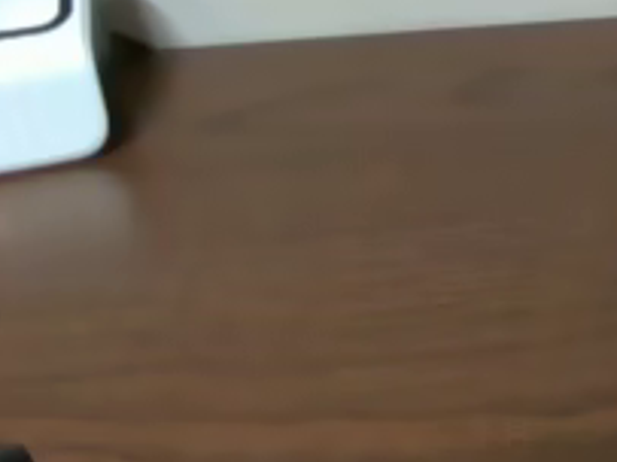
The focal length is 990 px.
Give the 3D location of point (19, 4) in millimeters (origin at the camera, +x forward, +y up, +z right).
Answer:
(534, 116, -142)

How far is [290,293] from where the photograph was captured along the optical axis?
1.324 ft

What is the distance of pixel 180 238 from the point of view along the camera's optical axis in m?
0.452

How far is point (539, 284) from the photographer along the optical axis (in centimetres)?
37.8

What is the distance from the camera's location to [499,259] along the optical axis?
15.60 inches

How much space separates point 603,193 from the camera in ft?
1.385

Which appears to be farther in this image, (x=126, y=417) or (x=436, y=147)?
(x=436, y=147)

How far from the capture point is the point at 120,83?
59.9 centimetres

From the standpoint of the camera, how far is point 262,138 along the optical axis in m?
0.515

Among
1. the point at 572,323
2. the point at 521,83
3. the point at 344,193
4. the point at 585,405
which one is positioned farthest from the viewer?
the point at 521,83

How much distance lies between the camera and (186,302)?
1.354ft

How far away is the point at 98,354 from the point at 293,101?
0.202m

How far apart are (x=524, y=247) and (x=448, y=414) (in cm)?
9.5

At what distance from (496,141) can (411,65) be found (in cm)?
10.6

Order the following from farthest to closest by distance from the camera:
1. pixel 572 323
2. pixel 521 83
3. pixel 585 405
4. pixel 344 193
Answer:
pixel 521 83
pixel 344 193
pixel 572 323
pixel 585 405

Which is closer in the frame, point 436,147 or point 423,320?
point 423,320

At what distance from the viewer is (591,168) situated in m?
0.441

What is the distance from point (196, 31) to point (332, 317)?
0.963 ft

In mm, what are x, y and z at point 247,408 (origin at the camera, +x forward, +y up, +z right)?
(355, -61, -19)

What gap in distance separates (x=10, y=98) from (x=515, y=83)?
24.9 cm

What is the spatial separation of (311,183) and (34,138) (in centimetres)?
14.0

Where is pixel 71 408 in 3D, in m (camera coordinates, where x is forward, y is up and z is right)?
(0.372, -0.061, -0.079)

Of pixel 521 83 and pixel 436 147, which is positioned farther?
pixel 521 83
